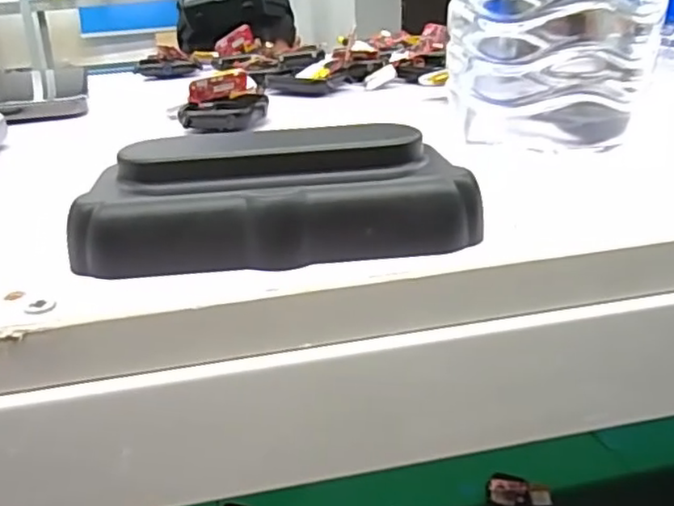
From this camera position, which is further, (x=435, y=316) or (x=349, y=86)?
(x=349, y=86)

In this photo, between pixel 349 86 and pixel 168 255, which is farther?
pixel 349 86

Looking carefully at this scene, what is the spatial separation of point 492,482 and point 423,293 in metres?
0.54

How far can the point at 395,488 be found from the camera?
2.093 ft

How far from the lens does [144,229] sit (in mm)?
159

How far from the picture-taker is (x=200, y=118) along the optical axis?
29.7cm

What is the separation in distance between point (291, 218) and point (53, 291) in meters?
0.06

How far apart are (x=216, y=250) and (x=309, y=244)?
24 mm

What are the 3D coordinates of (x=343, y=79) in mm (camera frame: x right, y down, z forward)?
(3, -103, 381)

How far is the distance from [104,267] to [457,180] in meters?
0.09

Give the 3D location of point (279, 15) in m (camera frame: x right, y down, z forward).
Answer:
(-0.081, -0.327, 0.878)

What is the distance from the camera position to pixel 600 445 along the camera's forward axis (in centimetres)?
71.5

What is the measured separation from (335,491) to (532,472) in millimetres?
201

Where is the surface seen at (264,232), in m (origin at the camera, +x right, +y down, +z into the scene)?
(-0.019, -0.005, 0.162)

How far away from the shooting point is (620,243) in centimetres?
17.9

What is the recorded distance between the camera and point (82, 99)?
34.7 centimetres

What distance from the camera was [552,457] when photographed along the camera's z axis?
0.69 m

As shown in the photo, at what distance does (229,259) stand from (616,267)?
10.2 centimetres

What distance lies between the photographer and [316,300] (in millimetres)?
158

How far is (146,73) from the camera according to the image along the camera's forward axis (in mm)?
452
